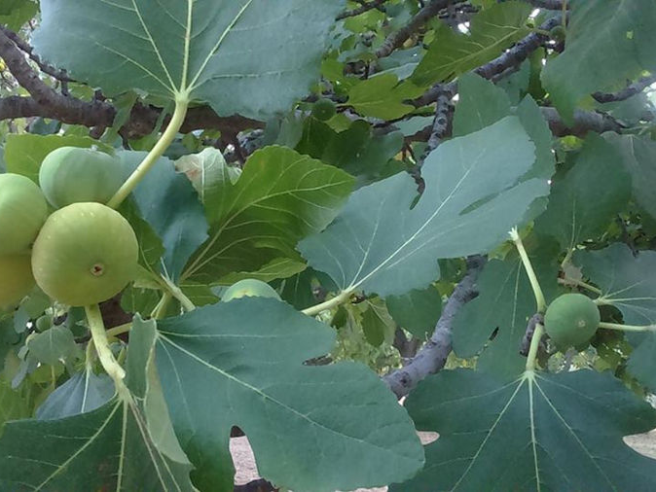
closest to lens, the large green leaf at x=436, y=218 or the cluster of figs	the cluster of figs
the surface at x=601, y=27 camera distance	68 centimetres
which farther the surface at x=261, y=246 vs the unripe fig at x=85, y=254	the surface at x=261, y=246
